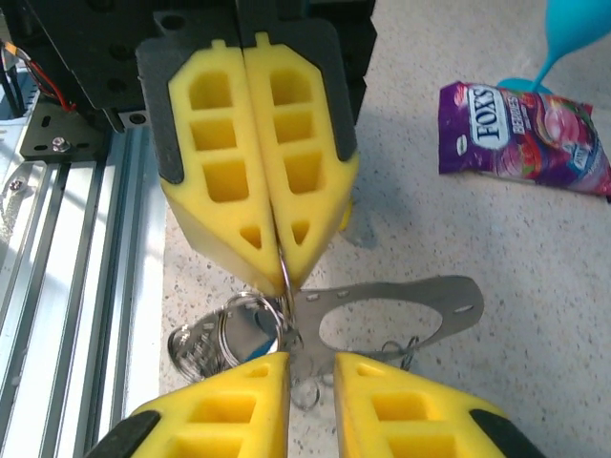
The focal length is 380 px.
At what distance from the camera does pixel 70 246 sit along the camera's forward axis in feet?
0.95

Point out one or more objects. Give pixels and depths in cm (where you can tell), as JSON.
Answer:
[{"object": "blue cup", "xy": [573, 38], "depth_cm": 35.4}, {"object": "keys", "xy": [270, 334]}, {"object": "purple candy bag", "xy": [525, 134], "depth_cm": 35.4}, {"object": "flat silver plate", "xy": [401, 305], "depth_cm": 28.0}, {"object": "keyring", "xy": [284, 277]}]

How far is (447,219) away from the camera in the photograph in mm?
329

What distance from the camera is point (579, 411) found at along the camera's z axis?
248 millimetres

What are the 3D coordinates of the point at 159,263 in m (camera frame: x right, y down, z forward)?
(-0.113, 0.024, 0.288)

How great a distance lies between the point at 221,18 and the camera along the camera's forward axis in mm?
99

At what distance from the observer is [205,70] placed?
0.09m

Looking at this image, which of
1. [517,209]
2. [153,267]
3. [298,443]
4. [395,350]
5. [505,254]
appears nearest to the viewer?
[298,443]

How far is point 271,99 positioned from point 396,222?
24.6 centimetres

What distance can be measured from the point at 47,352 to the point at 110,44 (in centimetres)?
22.4

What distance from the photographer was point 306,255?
3.65 inches

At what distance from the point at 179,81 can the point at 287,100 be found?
29 mm

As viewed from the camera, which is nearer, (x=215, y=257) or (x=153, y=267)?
(x=215, y=257)

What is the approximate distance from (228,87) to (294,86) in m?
0.02

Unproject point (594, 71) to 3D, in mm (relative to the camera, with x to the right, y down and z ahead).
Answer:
(376, -212, 485)

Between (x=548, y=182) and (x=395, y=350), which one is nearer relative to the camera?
(x=395, y=350)

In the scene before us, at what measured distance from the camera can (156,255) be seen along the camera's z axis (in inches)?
11.49

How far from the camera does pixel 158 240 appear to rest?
0.982ft
